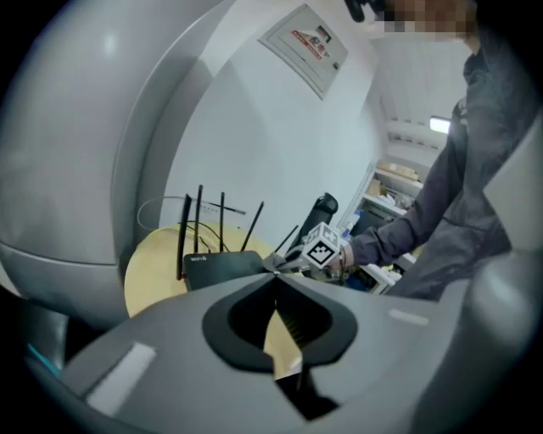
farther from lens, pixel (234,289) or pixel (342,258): pixel (342,258)
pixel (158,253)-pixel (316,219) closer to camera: pixel (158,253)
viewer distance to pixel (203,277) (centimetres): 26
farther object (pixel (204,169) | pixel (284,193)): pixel (284,193)
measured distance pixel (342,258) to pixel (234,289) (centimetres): 31
